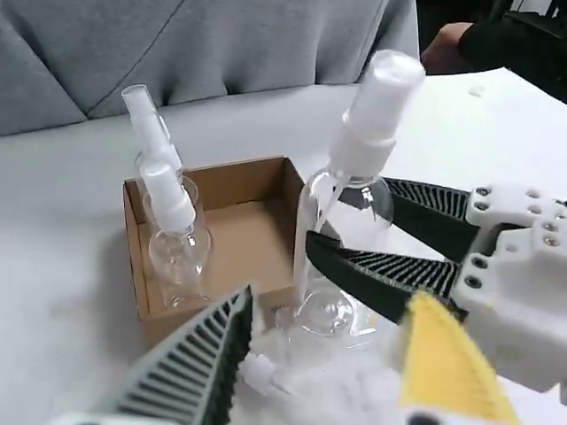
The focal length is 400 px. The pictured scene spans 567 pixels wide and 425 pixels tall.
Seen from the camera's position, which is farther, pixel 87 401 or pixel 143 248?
pixel 143 248

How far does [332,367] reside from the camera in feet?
0.977

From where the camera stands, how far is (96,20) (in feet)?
1.429

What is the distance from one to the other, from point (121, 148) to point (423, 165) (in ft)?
1.178

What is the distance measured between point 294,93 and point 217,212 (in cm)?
25.7

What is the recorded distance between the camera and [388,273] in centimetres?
17.7

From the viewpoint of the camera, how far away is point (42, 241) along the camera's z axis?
372 mm

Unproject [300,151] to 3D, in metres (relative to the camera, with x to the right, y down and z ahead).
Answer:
(0.020, -0.077, 0.487)

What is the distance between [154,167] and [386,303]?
0.149 metres

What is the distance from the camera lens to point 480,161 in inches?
18.60

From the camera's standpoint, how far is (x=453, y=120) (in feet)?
1.746

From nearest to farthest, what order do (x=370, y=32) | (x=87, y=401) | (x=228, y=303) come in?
(x=228, y=303) < (x=87, y=401) < (x=370, y=32)

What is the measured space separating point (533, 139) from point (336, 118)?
249mm

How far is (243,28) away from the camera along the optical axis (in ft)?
1.683

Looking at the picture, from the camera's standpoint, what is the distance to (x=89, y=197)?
0.418 meters

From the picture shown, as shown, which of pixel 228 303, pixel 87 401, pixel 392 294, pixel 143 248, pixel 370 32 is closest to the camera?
pixel 228 303

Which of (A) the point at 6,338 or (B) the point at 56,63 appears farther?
(B) the point at 56,63

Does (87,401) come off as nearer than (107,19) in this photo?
Yes

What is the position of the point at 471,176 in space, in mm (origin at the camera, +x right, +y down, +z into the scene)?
(212, -43, 454)

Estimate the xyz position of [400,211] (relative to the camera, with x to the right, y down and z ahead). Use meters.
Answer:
(0.069, -0.002, 0.237)

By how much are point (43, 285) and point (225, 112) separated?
31.0 cm

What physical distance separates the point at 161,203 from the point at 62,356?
0.152 metres

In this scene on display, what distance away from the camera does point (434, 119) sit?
53.4 cm
